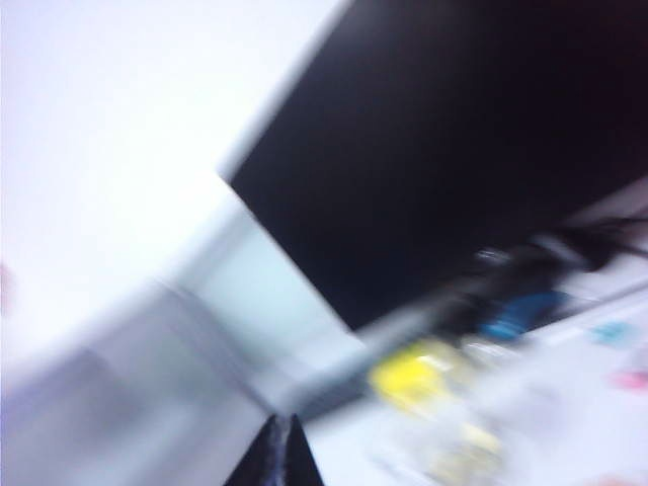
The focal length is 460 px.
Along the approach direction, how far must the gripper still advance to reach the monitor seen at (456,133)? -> 16.3 in
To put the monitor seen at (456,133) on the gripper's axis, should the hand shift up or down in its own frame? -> down
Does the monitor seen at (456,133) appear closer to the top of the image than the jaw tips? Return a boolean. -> true
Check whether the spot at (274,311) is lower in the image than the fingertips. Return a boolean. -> false
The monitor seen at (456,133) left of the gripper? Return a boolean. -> false
